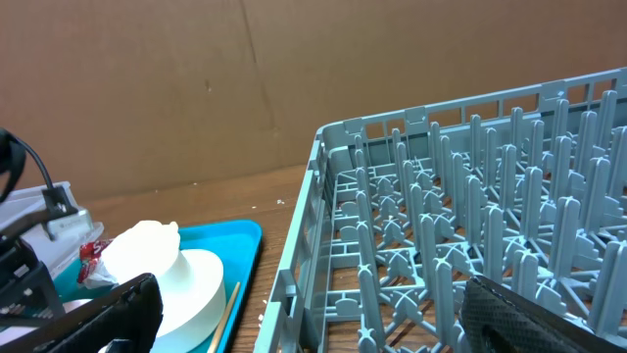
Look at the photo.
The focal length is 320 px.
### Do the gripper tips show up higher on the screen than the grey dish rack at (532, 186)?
No.

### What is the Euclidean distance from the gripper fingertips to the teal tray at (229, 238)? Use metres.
Around 0.393 m.

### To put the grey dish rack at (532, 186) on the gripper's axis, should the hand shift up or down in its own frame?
Down.

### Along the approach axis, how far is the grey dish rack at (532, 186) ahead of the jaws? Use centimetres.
Around 19.9 cm.

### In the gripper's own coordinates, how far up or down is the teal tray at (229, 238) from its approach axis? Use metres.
Down by 0.206 m.

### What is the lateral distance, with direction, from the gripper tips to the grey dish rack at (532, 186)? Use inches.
Right by 8.3 in.

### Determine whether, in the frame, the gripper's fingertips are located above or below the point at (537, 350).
Above.

